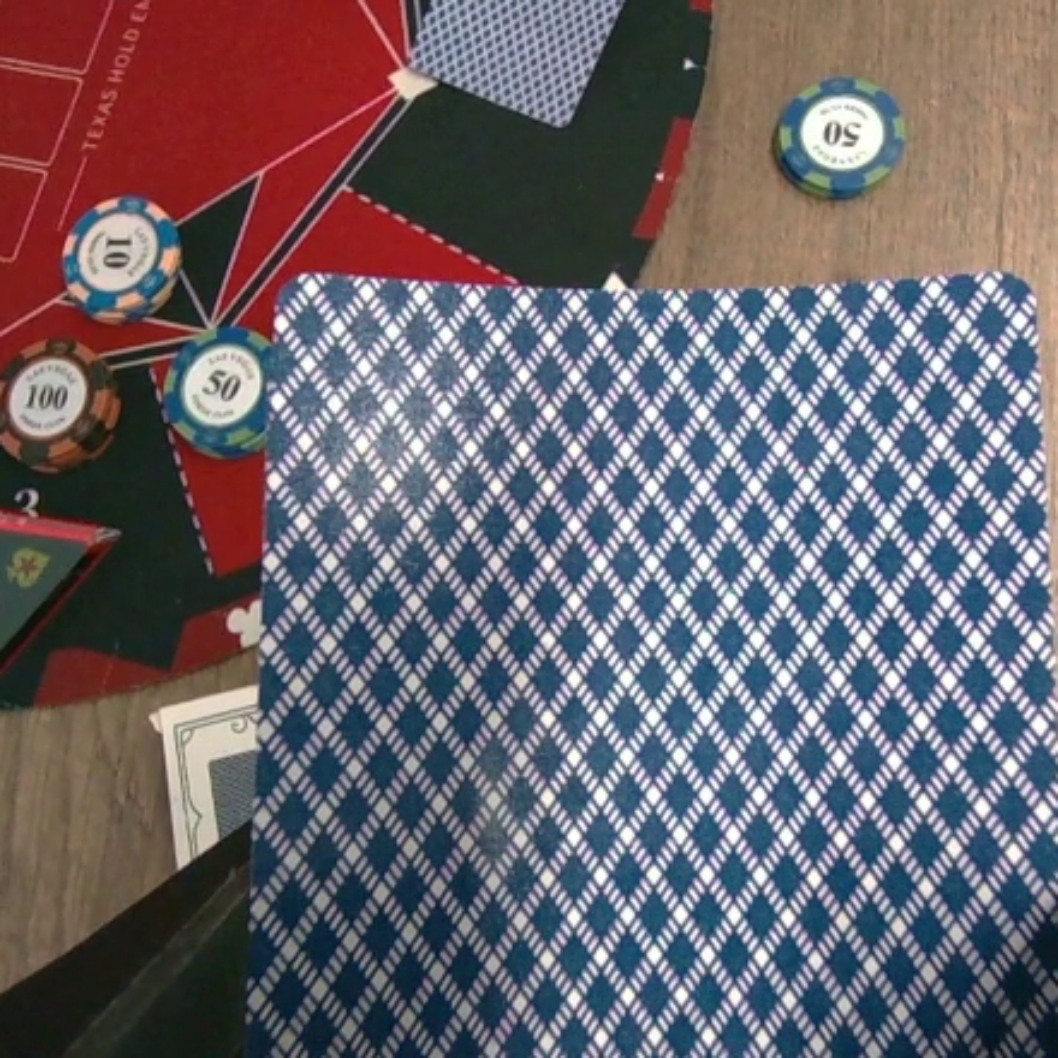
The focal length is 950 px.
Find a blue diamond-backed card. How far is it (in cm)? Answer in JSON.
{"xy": [657, 684], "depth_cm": 6.9}
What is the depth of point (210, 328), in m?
0.313
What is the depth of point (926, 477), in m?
0.073
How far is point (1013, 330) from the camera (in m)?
0.075
